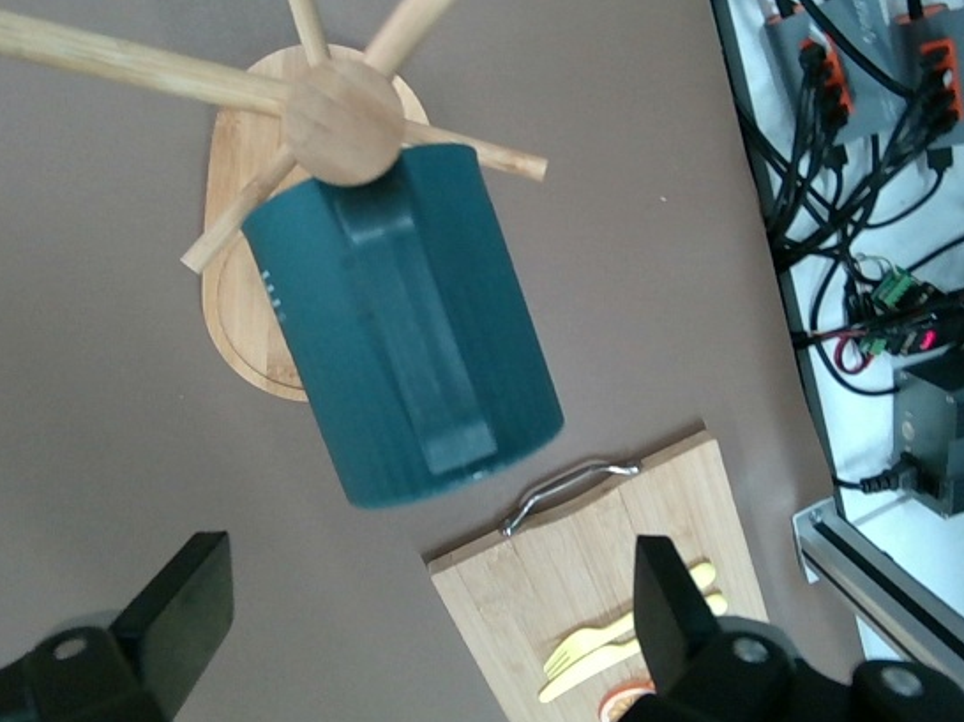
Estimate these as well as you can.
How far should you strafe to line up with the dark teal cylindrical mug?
Left by 1.2 cm
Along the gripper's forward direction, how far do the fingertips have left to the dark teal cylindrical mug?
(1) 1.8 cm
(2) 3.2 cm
(1)
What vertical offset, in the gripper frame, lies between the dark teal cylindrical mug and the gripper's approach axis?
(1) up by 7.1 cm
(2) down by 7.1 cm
(1)
